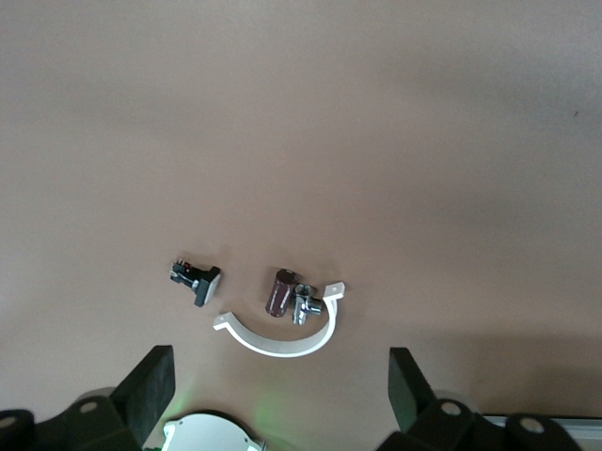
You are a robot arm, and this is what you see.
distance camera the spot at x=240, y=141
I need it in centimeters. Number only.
40.2
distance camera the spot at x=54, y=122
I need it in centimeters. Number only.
41.8
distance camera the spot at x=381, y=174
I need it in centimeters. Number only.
40.0
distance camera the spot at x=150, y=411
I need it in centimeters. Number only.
12.9
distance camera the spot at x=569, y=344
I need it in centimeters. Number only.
48.1
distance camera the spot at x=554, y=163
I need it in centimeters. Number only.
37.0
